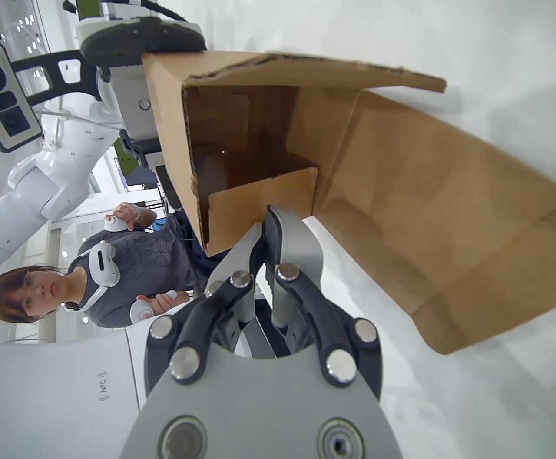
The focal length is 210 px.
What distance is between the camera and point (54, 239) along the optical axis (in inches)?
170.17

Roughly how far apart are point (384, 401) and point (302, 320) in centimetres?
12.4

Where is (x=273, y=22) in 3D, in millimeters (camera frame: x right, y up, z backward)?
(2, 128, -128)

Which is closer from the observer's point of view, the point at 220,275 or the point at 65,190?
the point at 220,275

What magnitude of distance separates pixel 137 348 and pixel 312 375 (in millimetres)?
390

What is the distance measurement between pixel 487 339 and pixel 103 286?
933mm

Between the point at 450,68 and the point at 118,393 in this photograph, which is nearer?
the point at 450,68

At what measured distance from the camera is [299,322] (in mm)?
76

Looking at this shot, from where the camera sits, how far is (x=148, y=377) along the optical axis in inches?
2.23

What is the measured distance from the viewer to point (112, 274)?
70.2 cm

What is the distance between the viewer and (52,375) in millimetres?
258

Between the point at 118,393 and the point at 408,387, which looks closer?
the point at 408,387

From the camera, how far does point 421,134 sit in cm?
7.8

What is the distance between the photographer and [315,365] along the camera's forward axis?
57 mm

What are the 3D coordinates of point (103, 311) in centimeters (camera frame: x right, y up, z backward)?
(-60.3, -33.4, -71.9)

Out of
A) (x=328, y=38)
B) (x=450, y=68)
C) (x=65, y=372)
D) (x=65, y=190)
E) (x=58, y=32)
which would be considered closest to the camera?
(x=450, y=68)

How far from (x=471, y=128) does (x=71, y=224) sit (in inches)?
268.31

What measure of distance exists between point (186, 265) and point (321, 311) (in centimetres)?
84.4

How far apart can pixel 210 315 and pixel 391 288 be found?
0.304ft

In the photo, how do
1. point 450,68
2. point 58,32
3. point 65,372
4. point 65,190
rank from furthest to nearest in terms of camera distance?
point 58,32
point 65,190
point 65,372
point 450,68

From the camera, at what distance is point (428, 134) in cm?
7.6

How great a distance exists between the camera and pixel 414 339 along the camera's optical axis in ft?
0.330

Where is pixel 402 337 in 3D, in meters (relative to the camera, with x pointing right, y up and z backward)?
(0.072, -0.064, -0.107)
